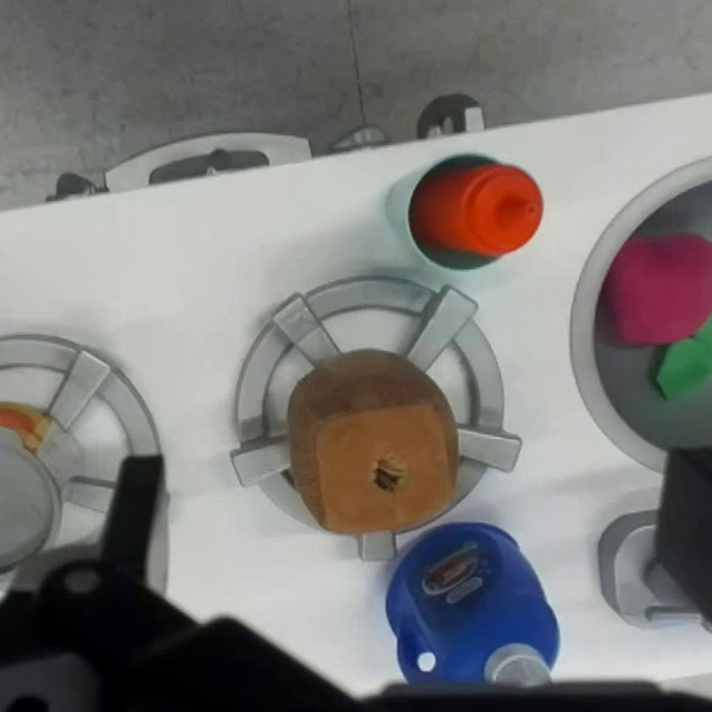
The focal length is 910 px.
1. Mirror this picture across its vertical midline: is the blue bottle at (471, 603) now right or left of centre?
Left
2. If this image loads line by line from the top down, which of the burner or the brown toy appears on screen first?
The burner
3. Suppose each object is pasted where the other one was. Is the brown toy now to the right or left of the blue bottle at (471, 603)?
Right
